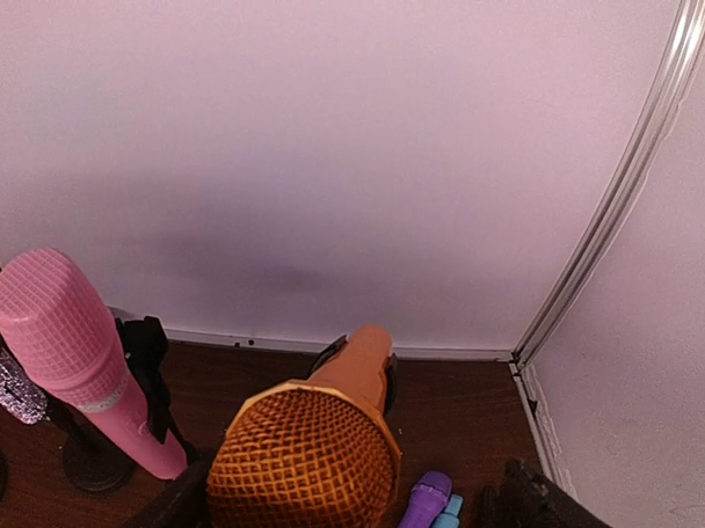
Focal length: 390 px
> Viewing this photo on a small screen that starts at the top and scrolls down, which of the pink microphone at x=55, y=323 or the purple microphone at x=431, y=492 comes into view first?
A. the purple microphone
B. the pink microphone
B. the pink microphone
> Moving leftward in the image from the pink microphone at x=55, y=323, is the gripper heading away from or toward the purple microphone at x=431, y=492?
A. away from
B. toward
A. away from
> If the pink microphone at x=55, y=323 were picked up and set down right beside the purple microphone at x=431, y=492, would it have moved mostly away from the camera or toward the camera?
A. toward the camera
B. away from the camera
B. away from the camera
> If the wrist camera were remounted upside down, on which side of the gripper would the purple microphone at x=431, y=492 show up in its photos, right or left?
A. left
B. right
A. left
